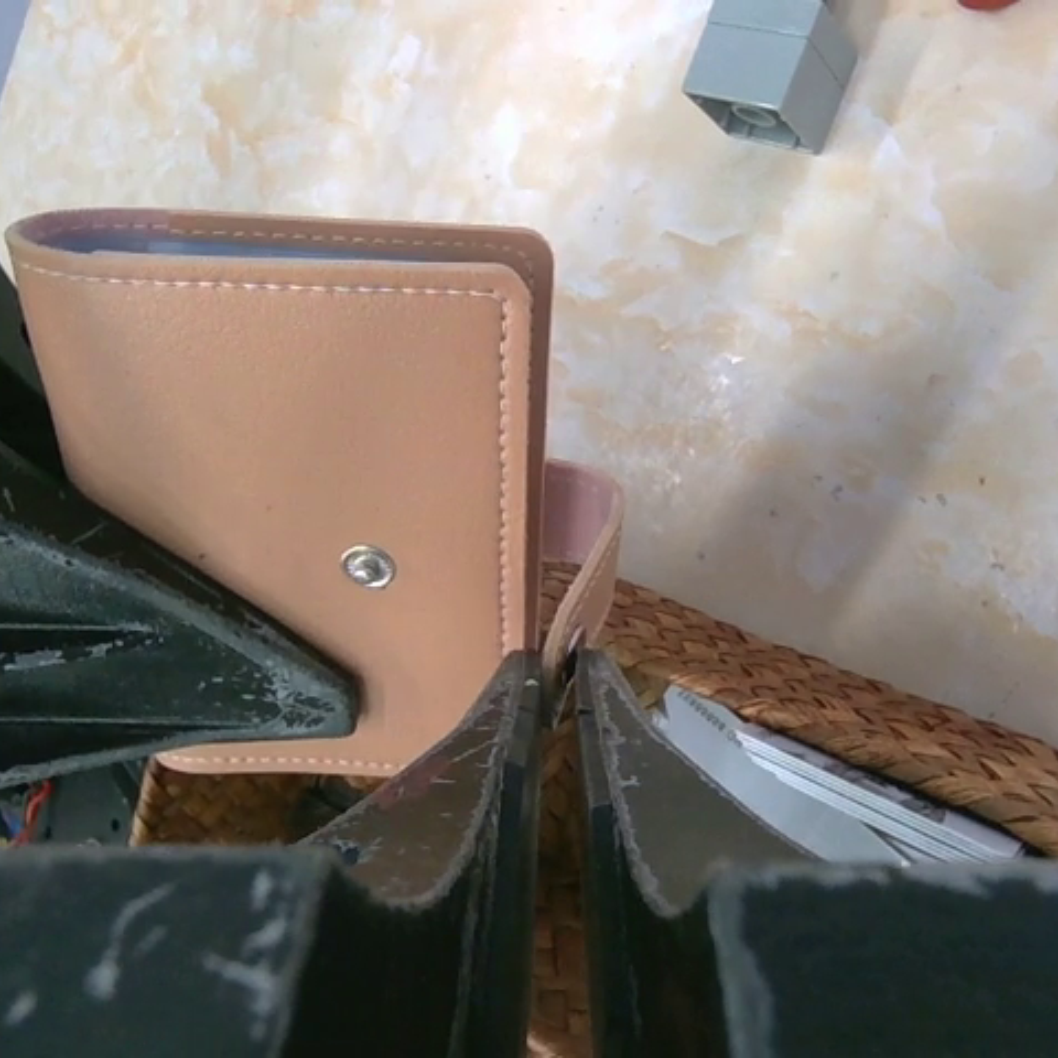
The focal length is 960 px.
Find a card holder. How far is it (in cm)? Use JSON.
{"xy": [294, 358], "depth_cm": 13.3}
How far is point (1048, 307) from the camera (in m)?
0.24
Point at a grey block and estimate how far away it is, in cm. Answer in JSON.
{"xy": [774, 56], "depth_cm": 24.7}
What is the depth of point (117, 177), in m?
0.47
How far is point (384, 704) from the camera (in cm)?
17.1
